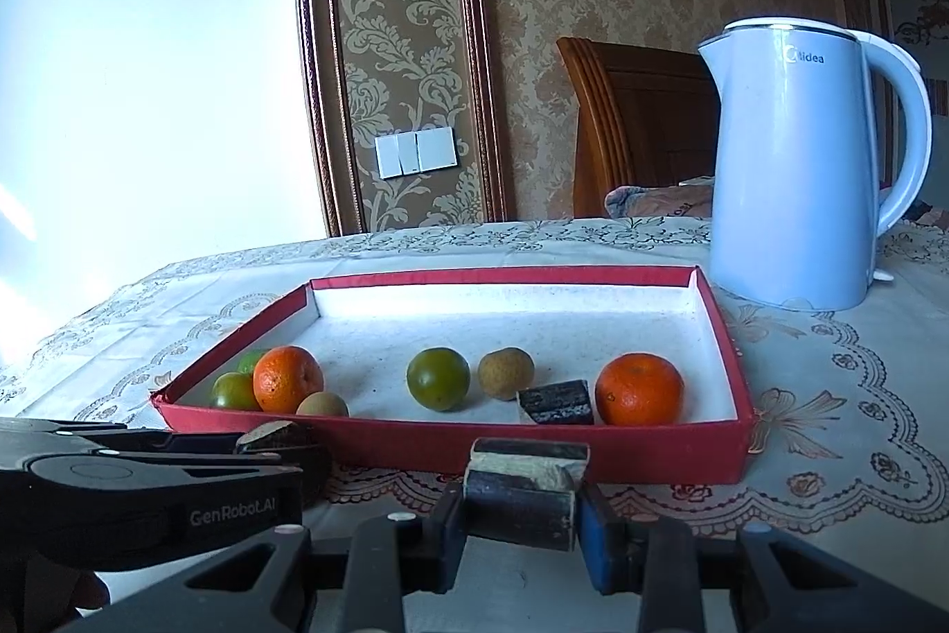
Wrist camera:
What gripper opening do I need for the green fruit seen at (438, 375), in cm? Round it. Approximately 3 centimeters
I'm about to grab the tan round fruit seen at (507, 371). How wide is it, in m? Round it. Approximately 0.03 meters
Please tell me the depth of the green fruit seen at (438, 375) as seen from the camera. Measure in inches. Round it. Approximately 10 inches
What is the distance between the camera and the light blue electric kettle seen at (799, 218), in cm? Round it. Approximately 34 centimeters
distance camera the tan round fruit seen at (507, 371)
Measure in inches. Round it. Approximately 11 inches
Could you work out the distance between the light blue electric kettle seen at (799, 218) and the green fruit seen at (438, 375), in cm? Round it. Approximately 29 centimeters
